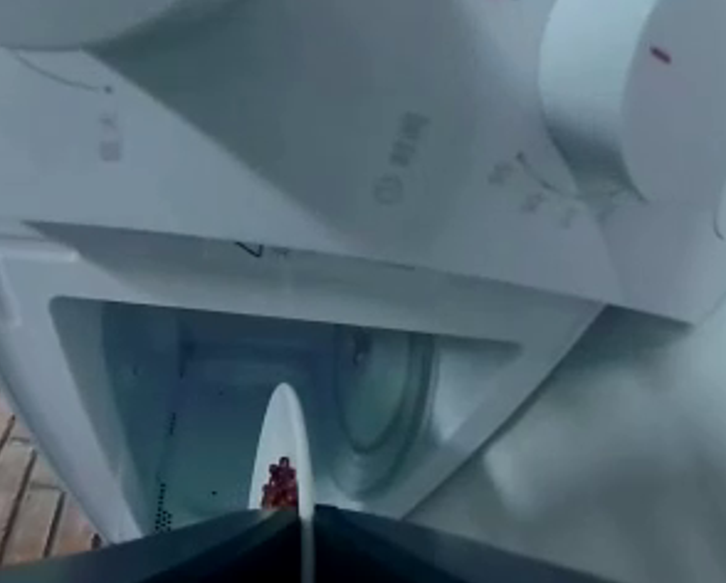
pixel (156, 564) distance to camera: 5.3 centimeters
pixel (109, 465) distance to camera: 16.1 centimeters
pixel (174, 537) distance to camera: 6.6 centimeters
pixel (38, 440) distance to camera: 13.3 centimeters
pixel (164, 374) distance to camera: 35.9 centimeters
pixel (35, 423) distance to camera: 12.6 centimeters
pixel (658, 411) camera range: 12.3 centimeters
